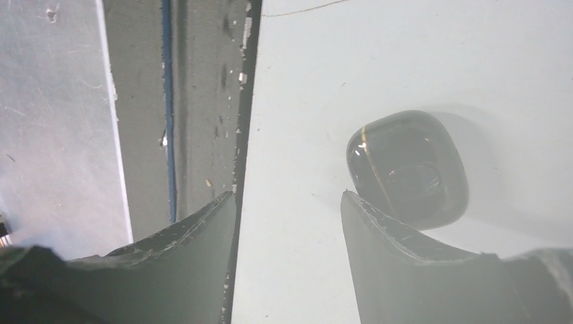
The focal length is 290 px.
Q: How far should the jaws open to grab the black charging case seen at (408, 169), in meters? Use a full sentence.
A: The black charging case seen at (408, 169) measures 0.044 m across.
